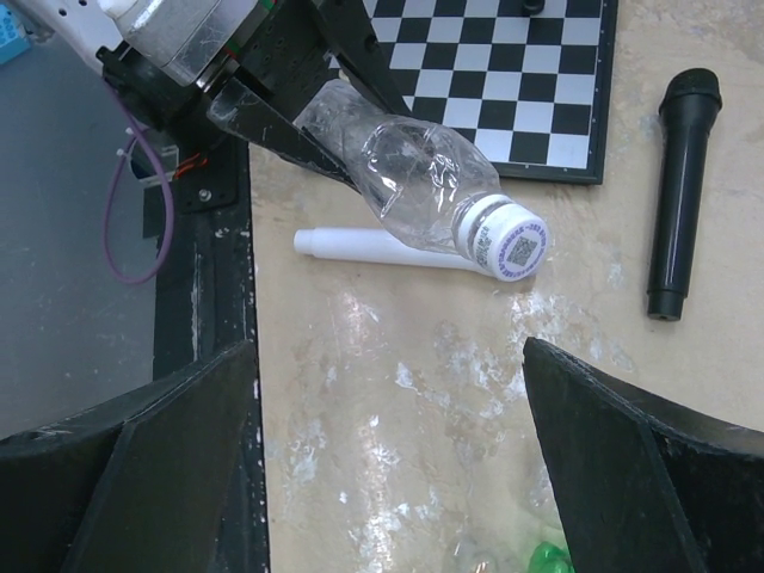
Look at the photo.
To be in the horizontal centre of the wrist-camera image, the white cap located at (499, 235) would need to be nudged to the left.
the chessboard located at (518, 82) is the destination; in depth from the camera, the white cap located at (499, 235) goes farther
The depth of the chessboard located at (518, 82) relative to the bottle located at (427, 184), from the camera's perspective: farther.
